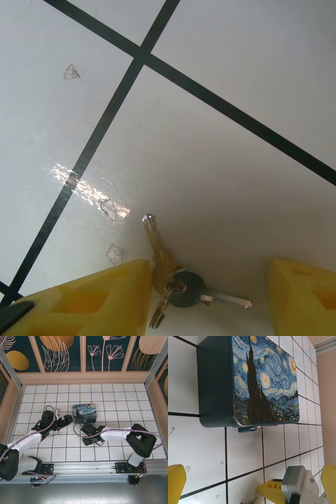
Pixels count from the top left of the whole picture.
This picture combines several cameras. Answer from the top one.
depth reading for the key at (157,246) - 10 centimetres
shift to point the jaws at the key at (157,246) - Left: 2 centimetres; up: 1 centimetre
